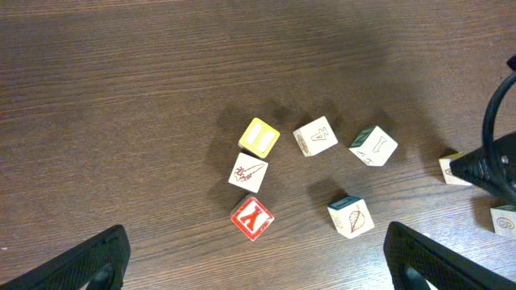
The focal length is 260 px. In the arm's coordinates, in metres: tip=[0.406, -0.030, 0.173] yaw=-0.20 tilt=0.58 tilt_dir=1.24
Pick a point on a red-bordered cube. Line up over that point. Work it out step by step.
Red-bordered cube: pixel (251, 217)
Where the gripper would land: (242, 201)
Offset right in the picture ≈ 0.009 m
Offset up in the picture ≈ -0.014 m
Picture right, in the arm's axes = (cos(yaw), sin(yaw)) = (cos(-0.20), sin(-0.20)) = (0.980, -0.199)
Picture up, in the arm's axes = (-sin(yaw), cos(yaw)) = (0.199, 0.980)
Move = offset right × picture right + offset up × picture up = 0.009 × (0.980, -0.199) + (-0.014) × (0.199, 0.980) = (0.006, -0.016) m
Target = tip + move = (0.406, -0.030) + (0.006, -0.016) = (0.412, -0.046) m
Distance to move = √(0.006² + (-0.016)²) = 0.017 m
Lined up already (within 0.02 m)? 0.017 < 0.02, so yes
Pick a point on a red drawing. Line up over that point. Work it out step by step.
Red drawing: pixel (240, 173)
Where the gripper would land: (242, 201)
Offset right in the picture ≈ -0.002 m
Offset up in the picture ≈ 0.026 m
Picture right, in the arm's axes = (cos(yaw), sin(yaw)) = (cos(-0.20), sin(-0.20)) = (0.980, -0.199)
Picture up, in the arm's axes = (-sin(yaw), cos(yaw)) = (0.199, 0.980)
Move = offset right × picture right + offset up × picture up = -0.002 × (0.980, -0.199) + 0.026 × (0.199, 0.980) = (0.003, 0.026) m
Target = tip + move = (0.406, -0.030) + (0.003, 0.026) = (0.409, -0.004) m
Distance to move = √(0.003² + 0.026²) = 0.026 m
Lined up already (within 0.02 m)? 0.026 ≥ 0.02, so no
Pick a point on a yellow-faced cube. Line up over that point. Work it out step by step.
Yellow-faced cube: pixel (260, 136)
Where the gripper would land: (242, 201)
Offset right in the picture ≈ 0.016 m
Offset up in the picture ≈ 0.061 m
Picture right, in the arm's axes = (cos(yaw), sin(yaw)) = (cos(-0.20), sin(-0.20)) = (0.980, -0.199)
Picture up, in the arm's axes = (-sin(yaw), cos(yaw)) = (0.199, 0.980)
Move = offset right × picture right + offset up × picture up = 0.016 × (0.980, -0.199) + 0.061 × (0.199, 0.980) = (0.028, 0.057) m
Target = tip + move = (0.406, -0.030) + (0.028, 0.057) = (0.434, 0.027) m
Distance to move = √(0.028² + 0.057²) = 0.064 m
Lined up already (within 0.02 m)? 0.064 ≥ 0.02, so no
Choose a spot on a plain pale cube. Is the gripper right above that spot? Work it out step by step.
Plain pale cube: pixel (373, 146)
Where the gripper would land: (242, 201)
Offset right in the picture ≈ 0.132 m
Offset up in the picture ≈ 0.055 m
Picture right, in the arm's axes = (cos(yaw), sin(yaw)) = (cos(-0.20), sin(-0.20)) = (0.980, -0.199)
Picture up, in the arm's axes = (-sin(yaw), cos(yaw)) = (0.199, 0.980)
Move = offset right × picture right + offset up × picture up = 0.132 × (0.980, -0.199) + 0.055 × (0.199, 0.980) = (0.140, 0.028) m
Target = tip + move = (0.406, -0.030) + (0.140, 0.028) = (0.546, -0.002) m
Distance to move = √(0.140² + 0.028²) = 0.143 m
Lined up (within 0.02 m)? 0.143 ≥ 0.02, so no
